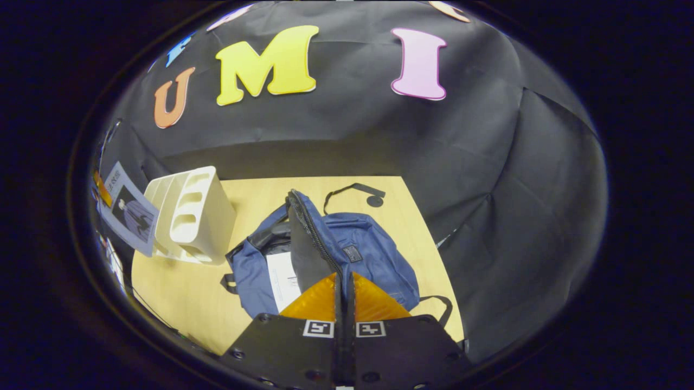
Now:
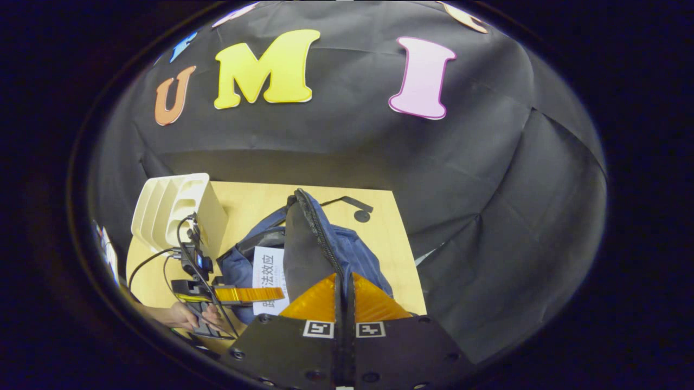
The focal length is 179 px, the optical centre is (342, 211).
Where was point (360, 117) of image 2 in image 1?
[365, 103]
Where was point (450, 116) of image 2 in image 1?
[450, 97]
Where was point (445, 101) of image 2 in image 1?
[443, 83]
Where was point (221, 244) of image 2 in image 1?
[230, 239]
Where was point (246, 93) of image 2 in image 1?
[249, 88]
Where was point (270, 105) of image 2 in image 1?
[274, 97]
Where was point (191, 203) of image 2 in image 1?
[197, 198]
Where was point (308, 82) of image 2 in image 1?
[311, 73]
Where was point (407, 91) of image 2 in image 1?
[407, 75]
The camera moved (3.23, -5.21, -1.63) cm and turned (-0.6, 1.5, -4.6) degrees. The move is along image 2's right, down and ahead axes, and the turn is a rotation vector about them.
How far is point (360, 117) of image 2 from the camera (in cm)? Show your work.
Same point in image 1: (365, 103)
Lens distortion: too large to triangulate
Depth ≈ 43.9 cm
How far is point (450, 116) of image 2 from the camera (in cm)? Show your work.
Same point in image 1: (450, 97)
Lens distortion: too large to triangulate
Depth ≈ 38.4 cm
